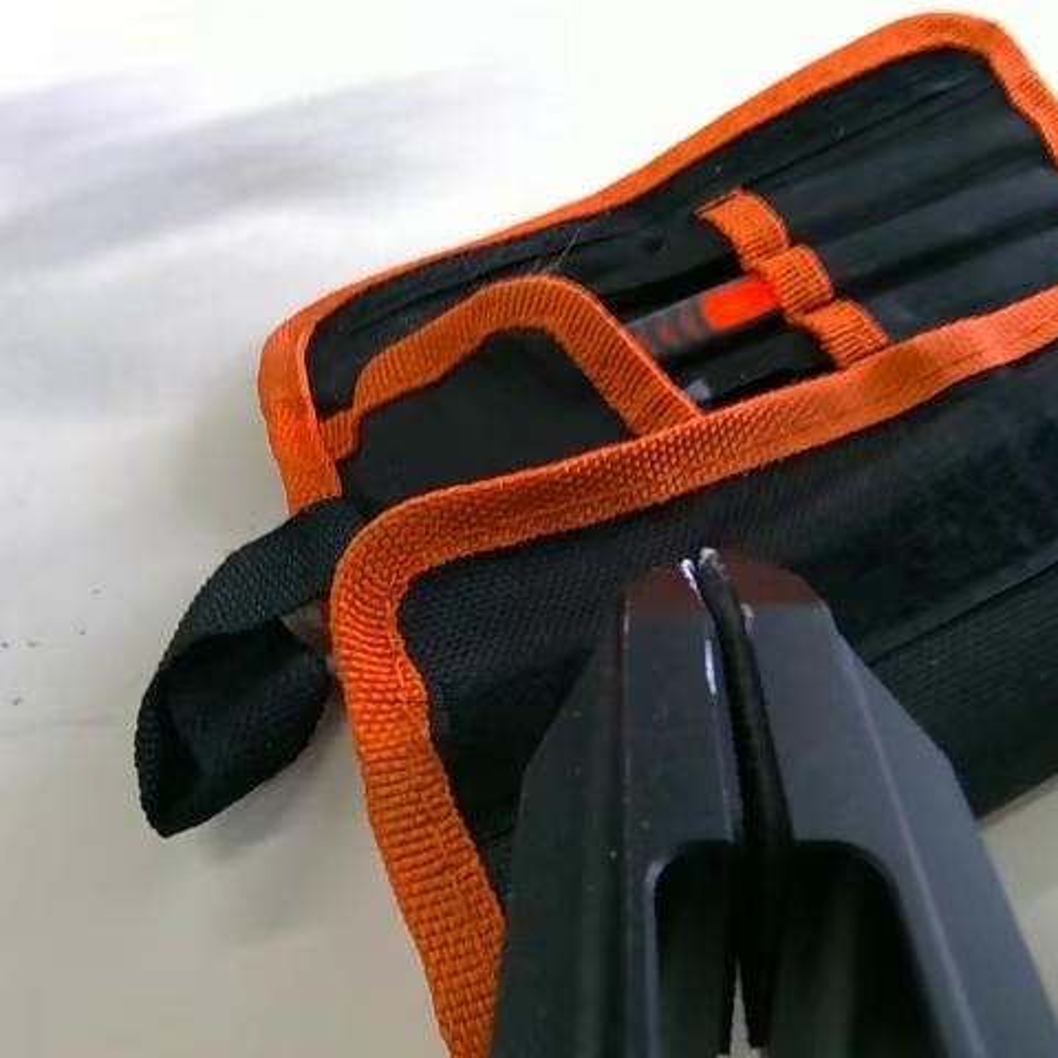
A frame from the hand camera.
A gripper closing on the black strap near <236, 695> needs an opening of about 2.4cm.
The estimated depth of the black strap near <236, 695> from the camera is 12.2cm.
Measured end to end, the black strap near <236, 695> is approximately 5.5cm.
